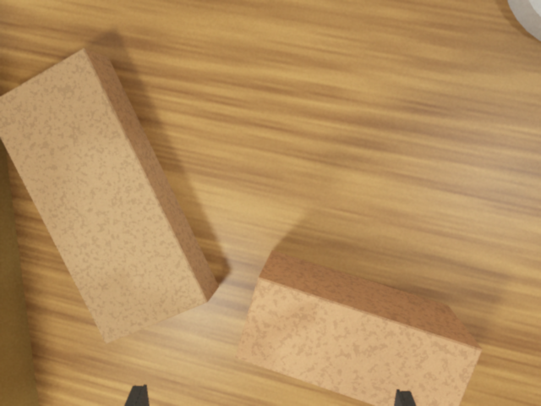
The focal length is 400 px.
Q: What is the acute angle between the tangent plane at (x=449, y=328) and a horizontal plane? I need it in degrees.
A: about 90 degrees
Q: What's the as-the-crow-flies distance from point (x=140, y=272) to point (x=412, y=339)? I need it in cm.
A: about 15.0 centimetres
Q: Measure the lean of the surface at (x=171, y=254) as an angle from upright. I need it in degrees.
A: about 90 degrees
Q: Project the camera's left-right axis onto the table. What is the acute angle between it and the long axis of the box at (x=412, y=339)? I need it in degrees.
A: about 16 degrees
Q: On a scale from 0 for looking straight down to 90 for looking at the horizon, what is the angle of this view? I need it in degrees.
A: about 11 degrees
